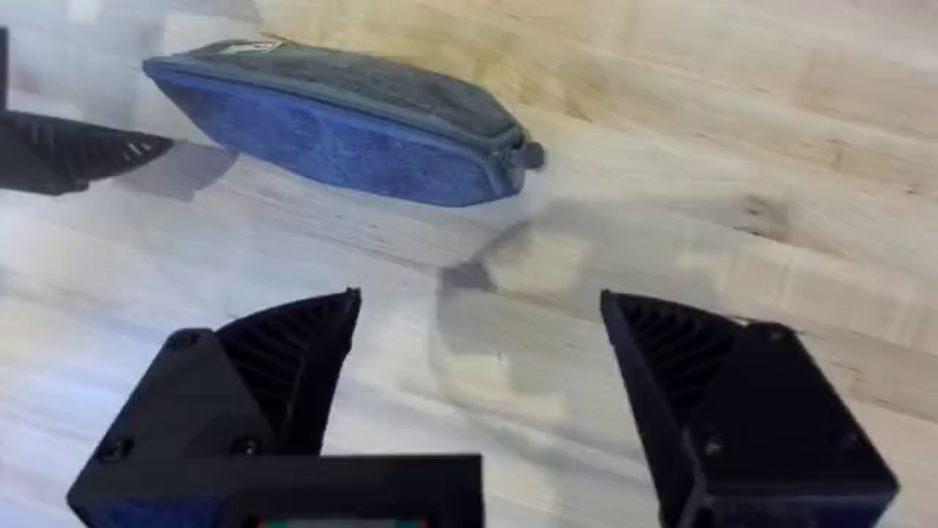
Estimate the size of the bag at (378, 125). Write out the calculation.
Actual size ≈ 25.4 cm
Endpoints: (151, 78), (543, 160)
Size in pixels = sqrt((543 - 151)^2 + (160 - 78)^2) = 400 px
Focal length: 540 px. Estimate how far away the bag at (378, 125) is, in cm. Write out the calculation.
Depth = focal length * actual size / size in pixels = 540 * 25.4 / 400 = 34.3 cm
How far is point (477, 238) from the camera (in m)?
0.39
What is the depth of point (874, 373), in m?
0.38
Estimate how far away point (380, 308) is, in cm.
40.2
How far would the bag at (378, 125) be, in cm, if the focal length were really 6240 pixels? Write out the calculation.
Depth = focal length * actual size / size in pixels = 6240 * 25.4 / 400 = 396.2 cm
